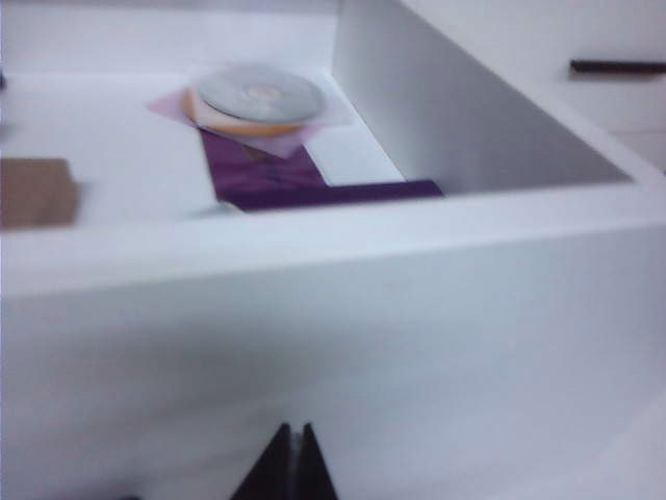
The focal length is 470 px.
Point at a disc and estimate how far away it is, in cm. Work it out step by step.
Position in the image: (248, 93)
Opposite edges: (198, 84), (323, 103)
Apparent span = sqrt((323 - 198)^2 + (103 - 84)^2) = 126 px
Real span ≈ 12.1 cm
Depth = focal length * real span / apparent span = 470 * 12.1 / 126 = 45.1 cm
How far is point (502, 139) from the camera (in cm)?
26.3
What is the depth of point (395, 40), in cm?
37.7
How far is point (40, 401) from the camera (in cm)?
10.4
